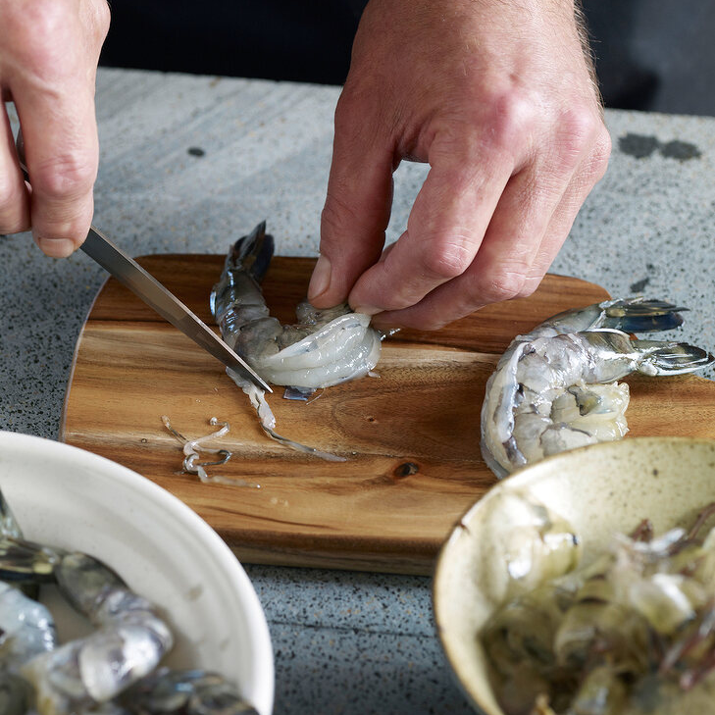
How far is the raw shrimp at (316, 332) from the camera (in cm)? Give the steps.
Endpoints: (230, 248), (366, 373)
Physical size ≈ 7.1 cm
Size in pixels = sqrt((366 - 230)^2 + (373 - 248)^2) = 185 px
Focal length ≈ 1760 px
Depth = focal length * physical size / size in pixels = 1760 * 7.1 / 185 = 67.5 cm
